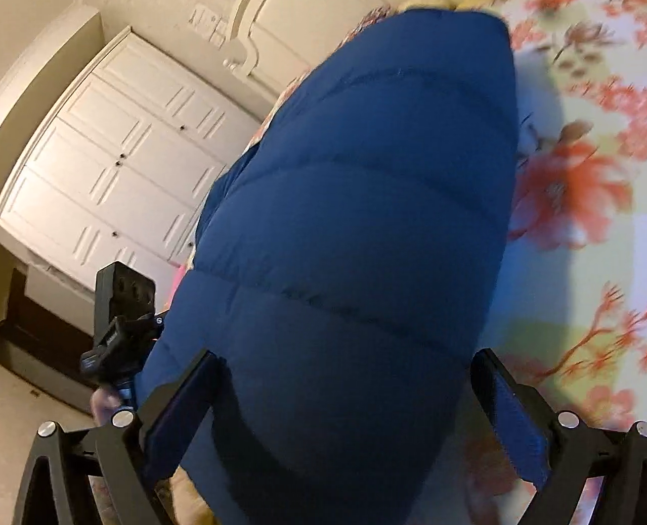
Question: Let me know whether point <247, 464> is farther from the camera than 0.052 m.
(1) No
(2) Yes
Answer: (2) Yes

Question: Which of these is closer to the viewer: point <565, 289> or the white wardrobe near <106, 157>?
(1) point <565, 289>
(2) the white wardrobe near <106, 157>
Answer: (1) point <565, 289>

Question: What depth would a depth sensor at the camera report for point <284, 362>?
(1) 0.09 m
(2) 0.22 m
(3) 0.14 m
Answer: (1) 0.09 m

